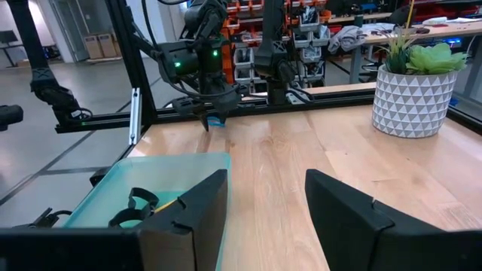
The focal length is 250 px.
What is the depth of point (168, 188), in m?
0.421
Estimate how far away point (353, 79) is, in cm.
238.7
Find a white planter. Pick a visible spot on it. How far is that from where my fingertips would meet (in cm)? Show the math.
Where the fingertips would meet: at (265, 178), depth ≈ 10.9 cm
White planter: at (412, 96), depth ≈ 44.4 cm
Forward = object depth − fingertip depth = 44.4 − 10.9 = 33.5 cm
Right of the fingertips ≈ 30.1 cm
Down from the fingertips ≈ -9.2 cm
Straight-line distance = √(forward² + right² + down²) = √(33.5² + 30.1² + (-9.2)²) = 46.0 cm
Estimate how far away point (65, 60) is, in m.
5.254
